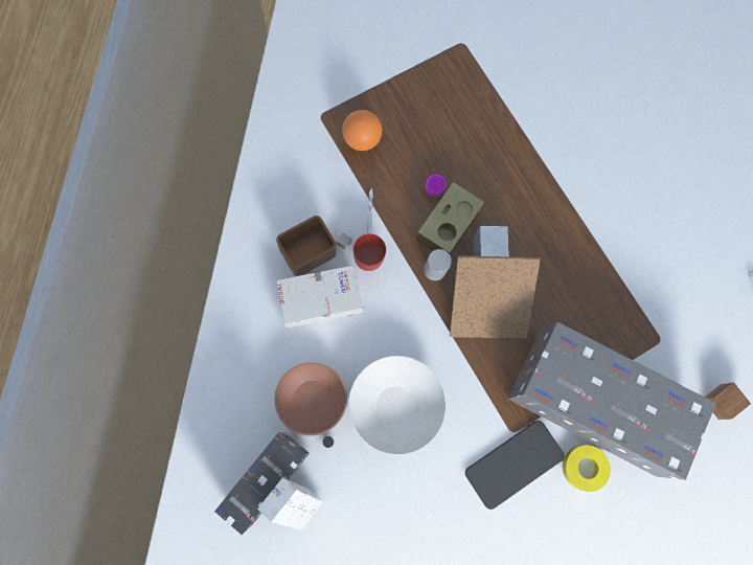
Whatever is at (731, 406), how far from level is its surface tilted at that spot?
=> approximately 1°
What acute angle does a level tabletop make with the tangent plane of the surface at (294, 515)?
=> approximately 72°
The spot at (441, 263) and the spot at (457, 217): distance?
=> approximately 89 mm
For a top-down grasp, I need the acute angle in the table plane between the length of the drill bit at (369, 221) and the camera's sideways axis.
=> approximately 87°
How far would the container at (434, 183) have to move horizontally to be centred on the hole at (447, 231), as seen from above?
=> approximately 90 mm
